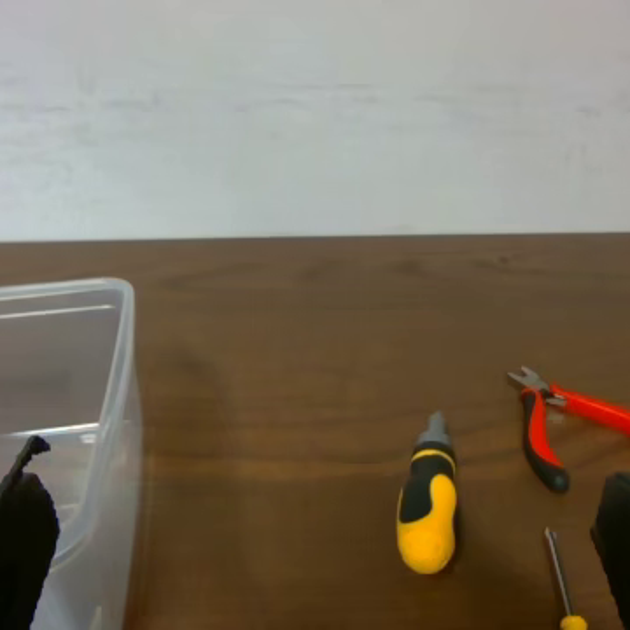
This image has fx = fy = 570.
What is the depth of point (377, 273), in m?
0.542
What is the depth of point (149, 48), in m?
0.510
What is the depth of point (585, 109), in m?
0.547
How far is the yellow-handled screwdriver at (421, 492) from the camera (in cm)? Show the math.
True size: about 2.6 cm
Edge pixels: (401, 492), (455, 492)
Size in pixels = 455 - 401 = 54 px
Distance = focal length * true size / size in pixels = 570 * 2.6 / 54 = 27.4 cm
